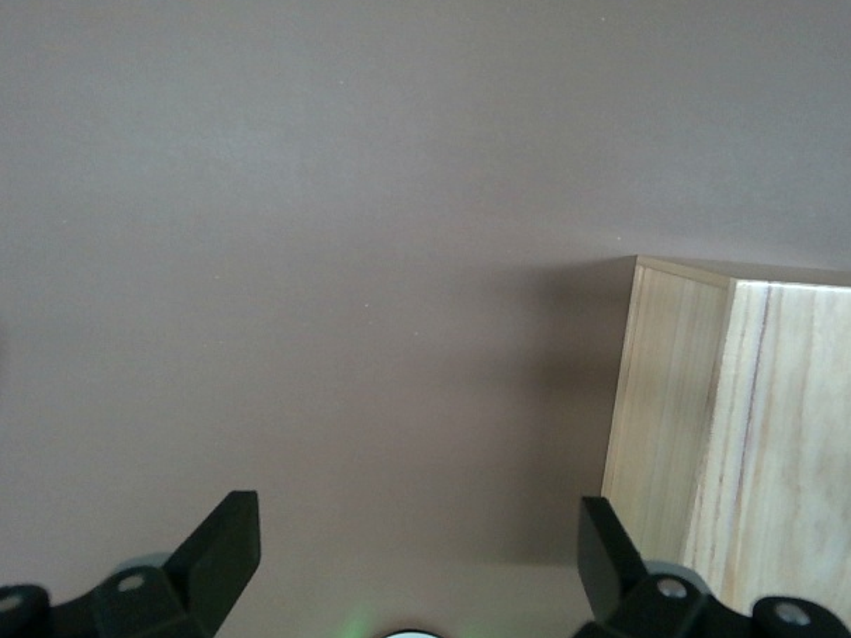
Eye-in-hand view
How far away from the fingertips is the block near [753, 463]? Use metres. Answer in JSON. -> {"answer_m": 0.402}
